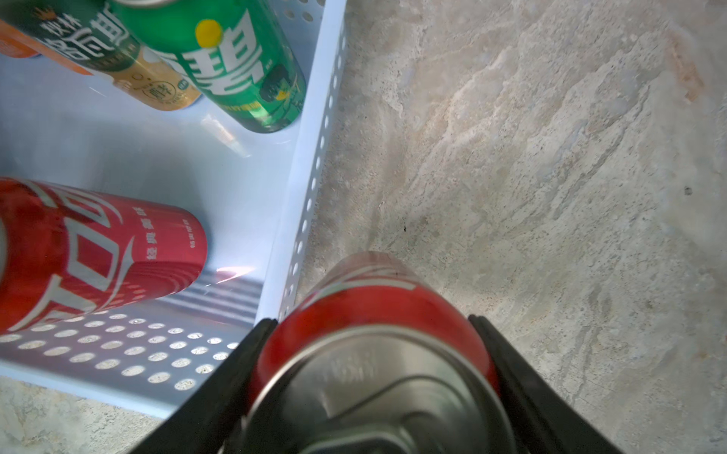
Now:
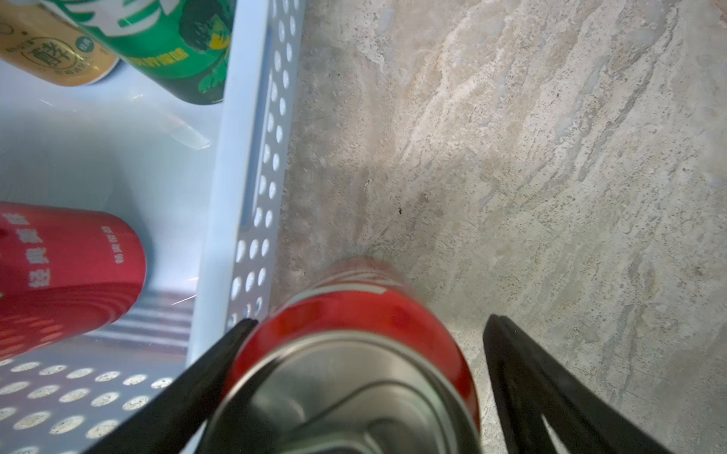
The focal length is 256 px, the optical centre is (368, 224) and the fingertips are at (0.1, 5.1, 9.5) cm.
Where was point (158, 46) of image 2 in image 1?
[244, 100]
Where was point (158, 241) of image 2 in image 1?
[216, 234]
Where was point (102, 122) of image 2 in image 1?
[182, 137]
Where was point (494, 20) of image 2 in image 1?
[494, 84]
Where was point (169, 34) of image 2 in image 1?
[252, 93]
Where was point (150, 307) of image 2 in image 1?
[205, 283]
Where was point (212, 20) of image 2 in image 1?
[281, 82]
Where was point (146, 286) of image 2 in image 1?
[204, 267]
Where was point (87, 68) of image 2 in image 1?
[181, 100]
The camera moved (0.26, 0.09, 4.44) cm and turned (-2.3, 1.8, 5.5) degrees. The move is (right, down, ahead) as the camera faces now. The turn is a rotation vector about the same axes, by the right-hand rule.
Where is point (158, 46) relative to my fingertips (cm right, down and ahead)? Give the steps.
Same point in image 1: (244, 100)
Lens distortion: small
Corrected for the turn = (244, 100) rotated by (2.3, -1.8, -5.5) degrees = (219, 98)
Disparity in x = 219 - 158 = 61 px
Pixels from centre = 219 - 368 = -149 px
Depth = (focal length * move right - pixels from centre * move ahead) / disparity = (256 * 0.26 - (-149) * 4.44) / 61 = (66.56 - (-661.56)) / 61 = 728.12 / 61 = 11.9 cm
Right of the camera ~ -9.8 cm
Down from the camera ~ -7.7 cm
Offset = (right, down, depth) - fingertips = (-9.8, -7.7, 11.9) - (0.1, 5.1, 9.5) = (-9.9, -12.8, 2.4) cm
If I closed now, would that point be between the fingertips? no
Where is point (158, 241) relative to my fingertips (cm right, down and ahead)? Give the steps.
Same point in image 1: (216, 234)
Lens distortion: small
Corrected for the turn = (216, 234) rotated by (2.3, -1.8, -5.5) degrees = (206, 239)
Disparity in x = 206 - 158 = 48 px
Pixels from centre = 206 - 368 = -162 px
Depth = (focal length * move right - pixels from centre * move ahead) / disparity = (256 * 0.26 - (-162) * 4.44) / 48 = (66.56 - (-719.28)) / 48 = 785.84 / 48 = 16.4 cm
Right of the camera = (x - centre x) * depth / focal length = (158 - 368) * 16.4 / 256 = -13.5 cm
Down from the camera = (y - centre y) * depth / focal length = (241 - 224) * 16.4 / 256 = 1.1 cm
Offset = (right, down, depth) - fingertips = (-13.5, 1.1, 16.4) - (0.1, 5.1, 9.5) = (-13.6, -4.0, 6.9) cm
If I closed now, would that point be between the fingertips? no
